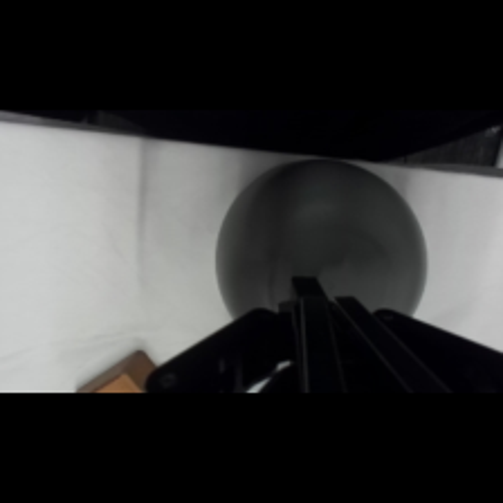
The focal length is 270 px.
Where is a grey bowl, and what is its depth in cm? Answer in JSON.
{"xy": [340, 223], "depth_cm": 17.4}
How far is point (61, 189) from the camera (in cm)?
23.2
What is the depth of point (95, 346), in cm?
26.1
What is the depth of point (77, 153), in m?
0.226
